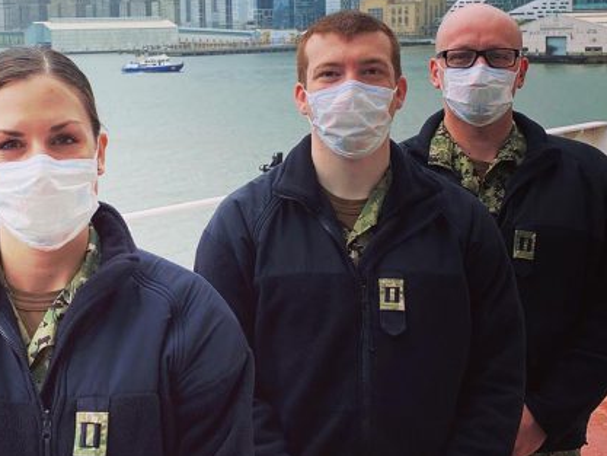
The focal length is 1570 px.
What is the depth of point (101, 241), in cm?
204.1
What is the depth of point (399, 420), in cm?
231.7
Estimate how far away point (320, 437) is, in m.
2.331
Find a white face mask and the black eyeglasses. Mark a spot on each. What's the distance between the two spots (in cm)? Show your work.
White face mask: at (42, 197), depth ≈ 198.1 cm
Black eyeglasses: at (489, 56), depth ≈ 275.0 cm
Offset in the image plane ≈ 80.0 cm
Depth offset = 275.0 - 198.1 = 76.9 cm
Straight-line distance = √(offset in the image plane² + depth offset²) = √(80.0² + 76.9²) = 111.0 cm
